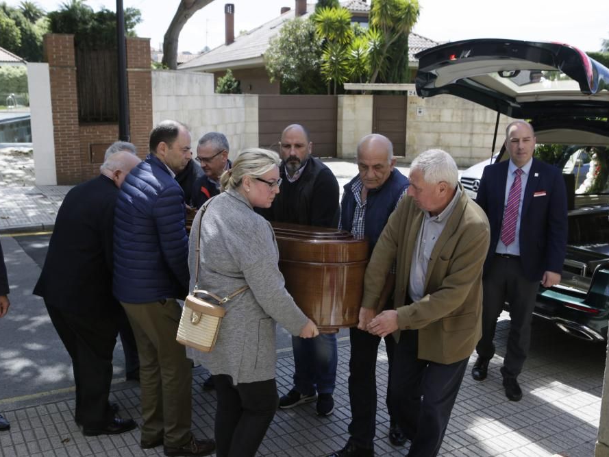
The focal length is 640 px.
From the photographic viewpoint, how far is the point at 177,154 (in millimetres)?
3757

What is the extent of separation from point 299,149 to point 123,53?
25.0 feet

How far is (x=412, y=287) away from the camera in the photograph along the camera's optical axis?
3469mm

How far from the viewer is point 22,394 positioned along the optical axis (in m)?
4.64

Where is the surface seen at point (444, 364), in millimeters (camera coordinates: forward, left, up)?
(3390, -745, -727)

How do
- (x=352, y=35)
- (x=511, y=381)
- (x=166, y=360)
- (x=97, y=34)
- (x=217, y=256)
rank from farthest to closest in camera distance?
(x=352, y=35), (x=97, y=34), (x=511, y=381), (x=166, y=360), (x=217, y=256)

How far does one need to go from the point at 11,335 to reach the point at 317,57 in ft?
67.0

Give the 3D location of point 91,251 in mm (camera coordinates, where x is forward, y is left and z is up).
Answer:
(3870, 1299, -142)

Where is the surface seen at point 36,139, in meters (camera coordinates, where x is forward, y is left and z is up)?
(13.81, 5.83, 1.94)

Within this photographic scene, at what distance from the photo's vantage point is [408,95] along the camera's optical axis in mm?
20544

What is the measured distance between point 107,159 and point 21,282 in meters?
4.08

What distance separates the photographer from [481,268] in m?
3.29

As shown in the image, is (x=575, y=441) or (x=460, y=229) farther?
(x=575, y=441)

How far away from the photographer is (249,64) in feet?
105

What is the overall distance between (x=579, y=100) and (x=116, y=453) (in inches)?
175

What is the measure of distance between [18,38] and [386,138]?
76134 mm

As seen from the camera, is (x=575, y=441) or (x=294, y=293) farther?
(x=575, y=441)

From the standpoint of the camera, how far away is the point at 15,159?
18.9 metres

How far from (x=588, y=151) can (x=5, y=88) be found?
54.7m

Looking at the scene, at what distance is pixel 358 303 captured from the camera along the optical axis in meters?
3.36

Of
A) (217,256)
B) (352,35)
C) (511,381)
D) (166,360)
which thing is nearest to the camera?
(217,256)

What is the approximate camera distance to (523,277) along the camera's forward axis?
4.74m

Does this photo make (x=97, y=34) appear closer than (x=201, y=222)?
No
